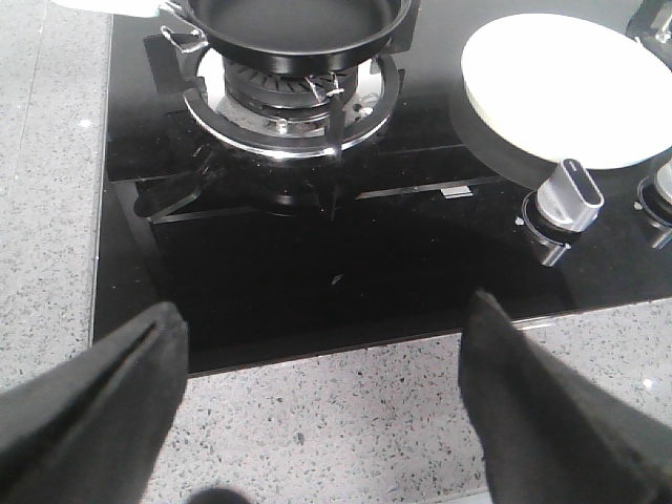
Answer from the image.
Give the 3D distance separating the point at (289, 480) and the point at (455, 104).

About 316 mm.

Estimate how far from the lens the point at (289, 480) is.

About 261 mm.

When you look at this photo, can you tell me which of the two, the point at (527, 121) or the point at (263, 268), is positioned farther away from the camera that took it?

The point at (527, 121).

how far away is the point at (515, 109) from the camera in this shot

About 426 mm.

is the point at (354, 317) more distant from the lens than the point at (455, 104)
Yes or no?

No.

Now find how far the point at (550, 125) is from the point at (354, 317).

About 235 mm.

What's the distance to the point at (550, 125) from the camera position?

About 417 mm.

